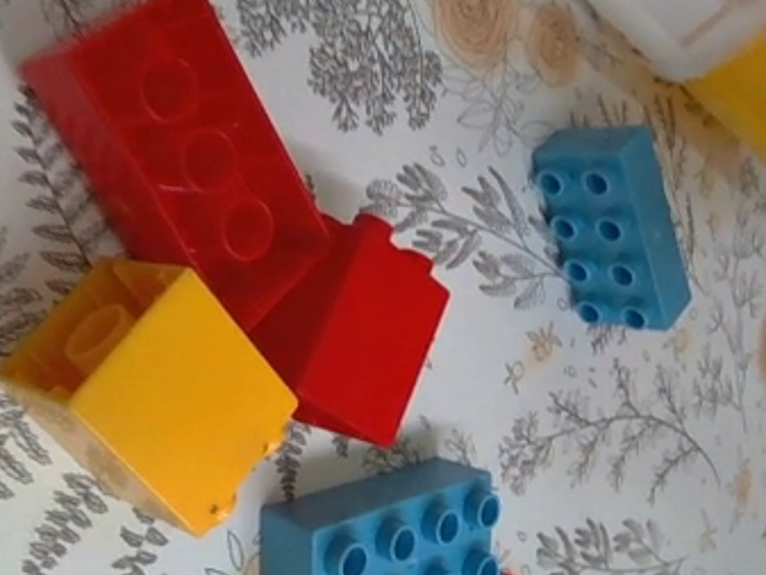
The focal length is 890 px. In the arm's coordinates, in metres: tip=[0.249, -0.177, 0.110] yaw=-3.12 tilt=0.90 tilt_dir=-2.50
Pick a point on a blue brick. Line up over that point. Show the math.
Blue brick: pixel (376, 555)
Going straight down, the gripper lands at: (55, 409)
Error right in the picture ≈ 0.081 m
Error up in the picture ≈ -0.050 m
Picture right, in the arm's axes = (cos(yaw), sin(yaw)) = (cos(-3.12), sin(-3.12)) = (-1.000, -0.022)
Picture up, in the arm's axes = (-sin(yaw), cos(yaw)) = (0.022, -1.000)
Move = error right × picture right + error up × picture up = 0.081 × (-1.000, -0.022) + (-0.050) × (0.022, -1.000) = (-0.082, 0.048) m
New position = tip + move = (0.249, -0.177) + (-0.082, 0.048) = (0.167, -0.129) m
Length of the move = √((-0.082)² + 0.048²) = 0.095 m
Already lined up (within 0.02 m)? 0.095 ≥ 0.02, so no
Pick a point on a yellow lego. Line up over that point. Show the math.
Yellow lego: pixel (139, 373)
Going straight down, the gripper lands at: (55, 409)
Error right in the picture ≈ 0.012 m
Error up in the picture ≈ 0.005 m
Picture right, in the arm's axes = (cos(yaw), sin(yaw)) = (cos(-3.12), sin(-3.12)) = (-1.000, -0.022)
Picture up, in the arm's axes = (-sin(yaw), cos(yaw)) = (0.022, -1.000)
Move = error right × picture right + error up × picture up = 0.012 × (-1.000, -0.022) + 0.005 × (0.022, -1.000) = (-0.012, -0.005) m
New position = tip + move = (0.249, -0.177) + (-0.012, -0.005) = (0.237, -0.182) m
Length of the move = √((-0.012)² + (-0.005)²) = 0.013 m
Already lined up (within 0.02 m)? 0.013 < 0.02, so yes
